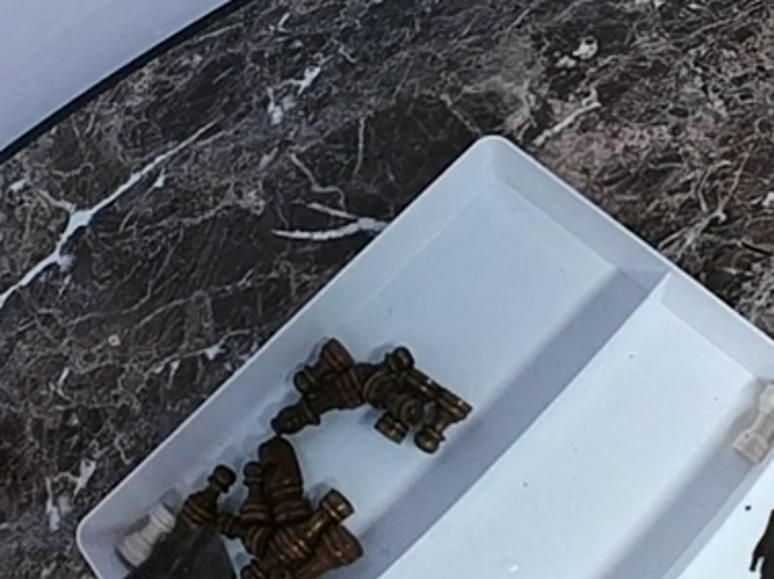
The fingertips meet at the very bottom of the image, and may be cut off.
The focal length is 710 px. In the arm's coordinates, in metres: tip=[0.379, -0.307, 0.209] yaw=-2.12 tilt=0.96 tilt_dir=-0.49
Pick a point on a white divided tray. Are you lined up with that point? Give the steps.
White divided tray: pixel (575, 532)
Where the gripper would land if lowered vertically: (533, 575)
Error right in the picture ≈ 0.017 m
Error up in the picture ≈ 0.018 m
Picture right, in the arm's axes = (cos(yaw), sin(yaw)) = (cos(-2.12), sin(-2.12)) = (-0.522, -0.853)
Picture up, in the arm's axes = (-sin(yaw), cos(yaw)) = (0.853, -0.522)
Move = error right × picture right + error up × picture up = 0.017 × (-0.522, -0.853) + 0.018 × (0.853, -0.522) = (0.006, -0.024) m
New position = tip + move = (0.379, -0.307) + (0.006, -0.024) = (0.385, -0.331) m
Length of the move = √(0.006² + (-0.024)²) = 0.025 m
Lined up (within 0.02 m)? 0.025 ≥ 0.02, so no
